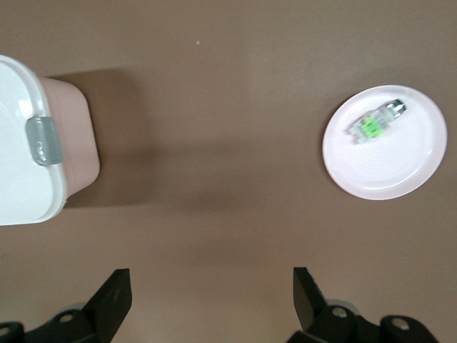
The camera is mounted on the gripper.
Query: How much length does the grey clip have (mm)? No need to be exact. Format: JSON
Result: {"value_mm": 66}
Query: Can you tell how far the pink plate is from the camera (mm)? No need to be exact. Format: JSON
Result: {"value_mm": 457}
